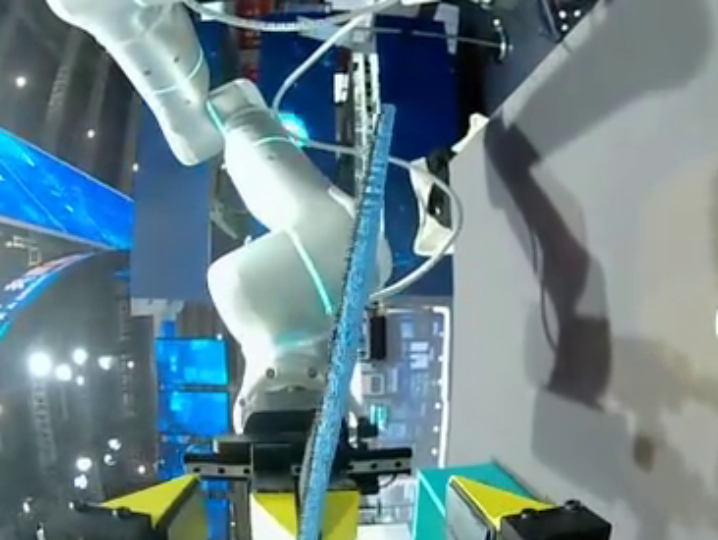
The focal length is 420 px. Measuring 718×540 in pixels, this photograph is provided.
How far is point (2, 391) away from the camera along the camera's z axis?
321.3cm

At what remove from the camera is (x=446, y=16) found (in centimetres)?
258.9

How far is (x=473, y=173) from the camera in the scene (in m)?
0.80

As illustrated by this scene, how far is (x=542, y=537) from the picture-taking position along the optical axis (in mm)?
60

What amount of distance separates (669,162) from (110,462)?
6.90 meters

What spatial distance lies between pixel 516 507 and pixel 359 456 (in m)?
0.15

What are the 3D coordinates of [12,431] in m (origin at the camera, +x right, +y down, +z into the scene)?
(-3.976, 1.657, 3.246)

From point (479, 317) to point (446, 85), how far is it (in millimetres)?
2244

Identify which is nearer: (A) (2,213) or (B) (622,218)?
(B) (622,218)

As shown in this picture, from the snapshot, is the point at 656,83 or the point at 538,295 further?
the point at 538,295

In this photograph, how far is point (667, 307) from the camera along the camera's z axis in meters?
0.29

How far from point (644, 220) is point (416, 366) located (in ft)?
15.12

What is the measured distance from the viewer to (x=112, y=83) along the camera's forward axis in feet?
16.25

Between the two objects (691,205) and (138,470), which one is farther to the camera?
(138,470)

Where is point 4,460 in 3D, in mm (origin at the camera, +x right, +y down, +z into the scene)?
(-4004, 1947, 3015)

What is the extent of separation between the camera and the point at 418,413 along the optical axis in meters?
4.70

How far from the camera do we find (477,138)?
770 mm

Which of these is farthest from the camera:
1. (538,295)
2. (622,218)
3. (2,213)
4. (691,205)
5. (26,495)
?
(26,495)

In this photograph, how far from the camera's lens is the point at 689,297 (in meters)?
0.27

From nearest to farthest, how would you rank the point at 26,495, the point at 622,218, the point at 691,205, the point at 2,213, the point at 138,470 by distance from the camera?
the point at 691,205 → the point at 622,218 → the point at 2,213 → the point at 26,495 → the point at 138,470

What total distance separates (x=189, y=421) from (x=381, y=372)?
3099mm

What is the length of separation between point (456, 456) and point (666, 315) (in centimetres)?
66.5

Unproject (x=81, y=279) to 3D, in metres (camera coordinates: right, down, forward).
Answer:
(-3.719, 0.000, 4.710)
